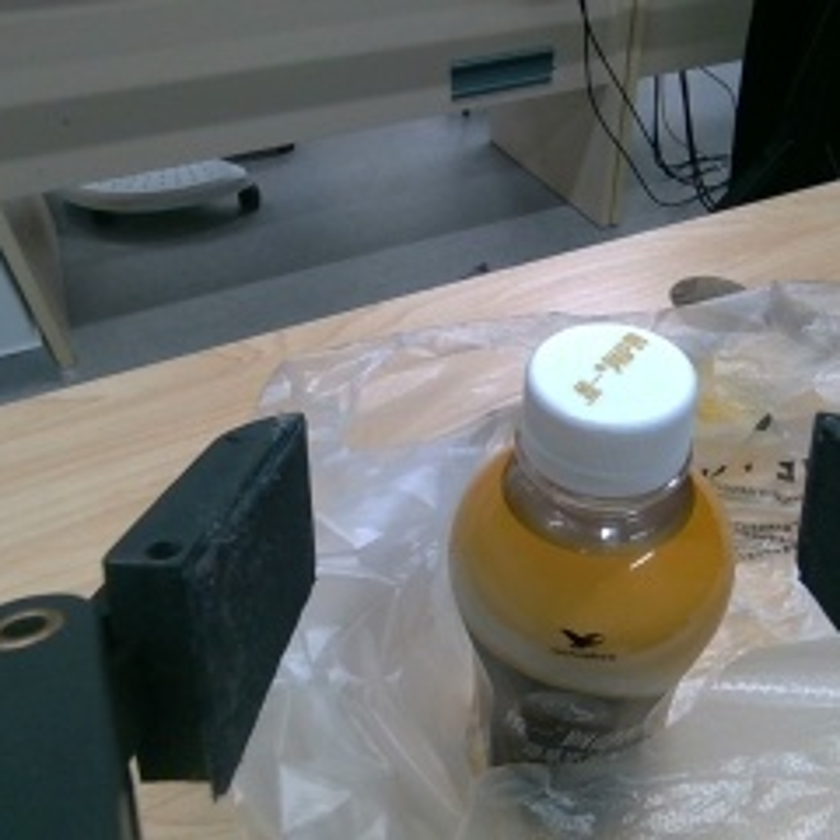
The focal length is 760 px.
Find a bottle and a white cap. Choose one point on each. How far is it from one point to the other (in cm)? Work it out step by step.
Bottle: at (593, 551), depth ≈ 13.8 cm
White cap: at (614, 376), depth ≈ 13.0 cm
Difference across the image ≈ 3.1 cm
Depth difference = 13.8 - 13.0 = 0.8 cm
Total distance = sqrt(difference across the image^2 + depth difference^2) = sqrt(3.1^2 + 0.8^2) = 3.2 cm
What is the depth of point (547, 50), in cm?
143.6
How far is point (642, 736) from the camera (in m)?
0.16
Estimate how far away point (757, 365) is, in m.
0.29
